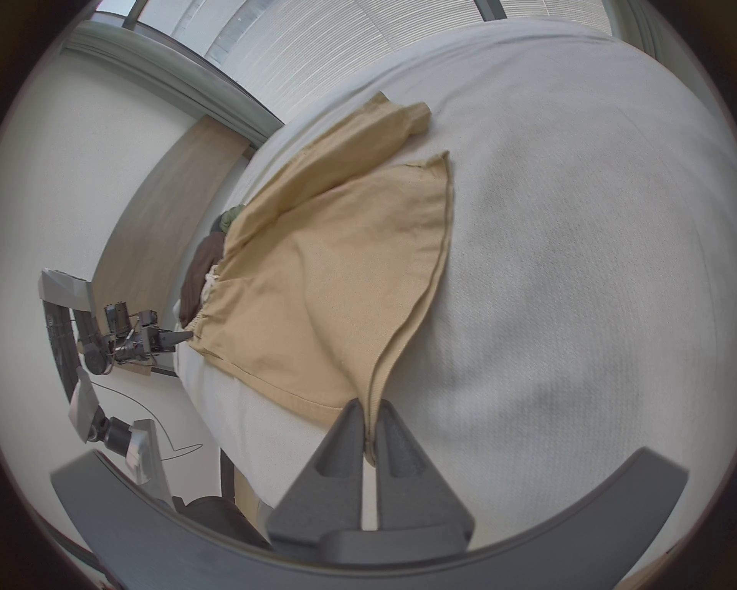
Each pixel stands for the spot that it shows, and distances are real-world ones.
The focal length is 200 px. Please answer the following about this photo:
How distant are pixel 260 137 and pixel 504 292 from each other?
1.60 meters

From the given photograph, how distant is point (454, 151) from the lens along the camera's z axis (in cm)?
15.0

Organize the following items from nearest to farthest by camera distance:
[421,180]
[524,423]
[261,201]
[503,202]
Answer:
1. [524,423]
2. [503,202]
3. [421,180]
4. [261,201]

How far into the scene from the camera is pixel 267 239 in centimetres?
25.9

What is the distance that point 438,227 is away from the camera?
0.13 meters

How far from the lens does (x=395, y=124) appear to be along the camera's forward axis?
0.573 ft

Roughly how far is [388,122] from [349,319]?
212 millimetres

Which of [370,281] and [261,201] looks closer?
[370,281]

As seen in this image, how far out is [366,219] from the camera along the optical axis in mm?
165

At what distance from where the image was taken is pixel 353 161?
19.6 centimetres

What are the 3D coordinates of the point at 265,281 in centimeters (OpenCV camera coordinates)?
(-12.7, -1.7, 23.3)

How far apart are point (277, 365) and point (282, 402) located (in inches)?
1.36

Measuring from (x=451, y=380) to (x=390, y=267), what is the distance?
83mm

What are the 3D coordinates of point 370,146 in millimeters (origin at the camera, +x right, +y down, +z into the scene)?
(5, -165, 190)

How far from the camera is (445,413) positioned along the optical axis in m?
0.10

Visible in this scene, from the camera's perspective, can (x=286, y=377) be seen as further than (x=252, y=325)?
No

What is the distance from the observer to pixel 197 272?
463mm

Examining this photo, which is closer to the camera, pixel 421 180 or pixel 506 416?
pixel 506 416

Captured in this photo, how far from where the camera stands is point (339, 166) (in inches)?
7.77

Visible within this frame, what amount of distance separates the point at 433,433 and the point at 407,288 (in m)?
0.09

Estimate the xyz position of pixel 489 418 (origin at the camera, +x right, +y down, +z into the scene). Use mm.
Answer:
(66, 65, 84)

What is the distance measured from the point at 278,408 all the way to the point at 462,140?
31.6 cm

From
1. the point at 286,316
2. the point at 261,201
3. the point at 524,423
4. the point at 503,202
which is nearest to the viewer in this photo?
the point at 524,423
